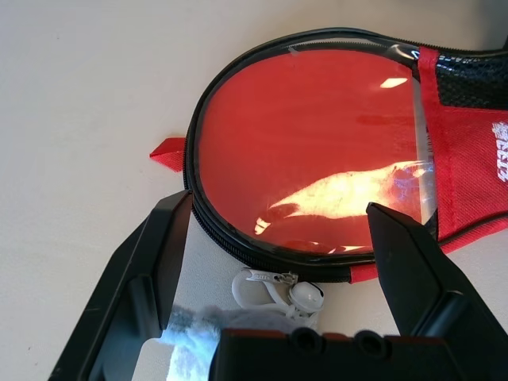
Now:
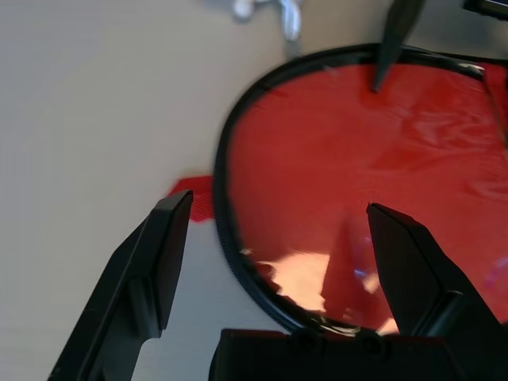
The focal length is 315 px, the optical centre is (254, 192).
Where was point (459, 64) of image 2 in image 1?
[403, 44]
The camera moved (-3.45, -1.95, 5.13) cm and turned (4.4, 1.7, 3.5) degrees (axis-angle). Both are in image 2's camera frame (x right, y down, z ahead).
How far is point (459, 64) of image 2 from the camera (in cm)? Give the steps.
In image 1: (403, 44)
Lens distortion: small
Without the rotation = (403, 44) rotated by (-4.4, -1.7, -3.5) degrees = (379, 66)
Shift in x = 379 − 459 = -80 px
Pixels from centre = 379 − 254 = 125 px
Depth = (focal length × move right − pixels from centre × move ahead) ÷ shift = (315 × (-3.45) − 125 × 5.13) ÷ (-80) = (-1086.75 − 641.25) ÷ (-80) = -1728 ÷ (-80) = 21.6 cm
